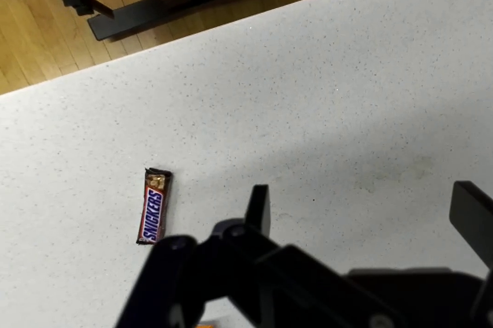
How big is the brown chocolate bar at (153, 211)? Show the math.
Physical size ≈ 11.0 cm
Endpoints: (150, 244), (159, 169)
Size in the image = √((159 - 150)² + (244 - 169)²) = 76 px
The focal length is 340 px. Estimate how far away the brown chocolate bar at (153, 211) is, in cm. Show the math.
Distance = focal length × physical size / size in the image = 340 × 11.0 / 76 = 49.2 cm
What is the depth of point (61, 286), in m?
0.497
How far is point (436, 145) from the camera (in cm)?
55.2
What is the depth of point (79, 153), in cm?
46.0
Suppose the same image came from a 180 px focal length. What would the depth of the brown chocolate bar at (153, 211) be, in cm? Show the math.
Distance = focal length × physical size / size in the image = 180 × 11.0 / 76 = 26.1 cm
